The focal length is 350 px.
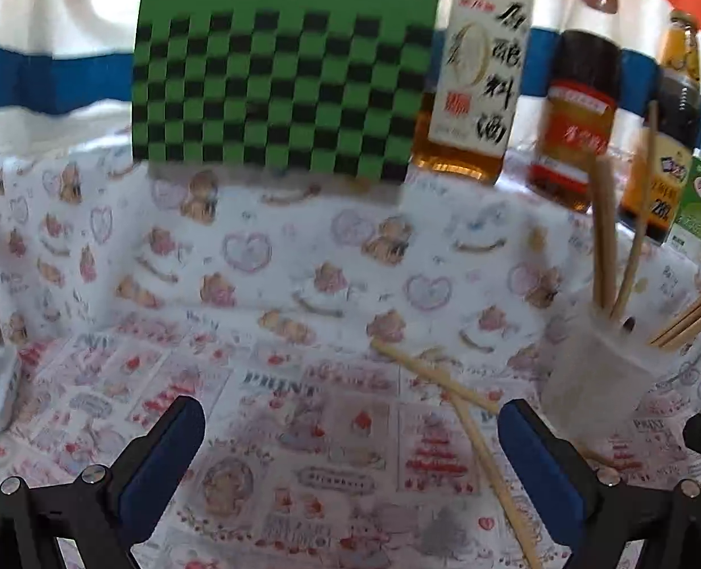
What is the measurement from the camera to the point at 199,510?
141 millimetres

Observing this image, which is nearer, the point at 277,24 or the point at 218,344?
the point at 277,24

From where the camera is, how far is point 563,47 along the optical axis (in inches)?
7.57

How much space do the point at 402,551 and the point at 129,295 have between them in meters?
0.276

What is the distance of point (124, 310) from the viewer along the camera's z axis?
261 millimetres

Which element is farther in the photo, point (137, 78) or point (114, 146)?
point (114, 146)

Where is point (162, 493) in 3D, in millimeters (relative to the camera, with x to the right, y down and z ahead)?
(-50, 55, 70)

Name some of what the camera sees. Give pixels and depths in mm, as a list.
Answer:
- translucent white cup (598, 374): 189 mm
- green checkered board (281, 67): 156 mm

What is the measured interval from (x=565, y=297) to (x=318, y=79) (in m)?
0.240

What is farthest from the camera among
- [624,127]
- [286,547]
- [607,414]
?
[624,127]

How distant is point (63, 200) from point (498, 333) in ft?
1.265

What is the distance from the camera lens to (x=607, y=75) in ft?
0.596

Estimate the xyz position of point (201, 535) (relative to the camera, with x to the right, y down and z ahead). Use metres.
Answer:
(-0.075, 0.125, 0.129)

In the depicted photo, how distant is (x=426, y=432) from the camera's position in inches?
8.45

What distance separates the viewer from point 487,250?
23.2 centimetres

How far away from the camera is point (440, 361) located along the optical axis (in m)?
0.279

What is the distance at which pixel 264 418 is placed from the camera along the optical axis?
206mm

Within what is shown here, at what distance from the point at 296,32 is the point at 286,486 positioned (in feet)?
0.798
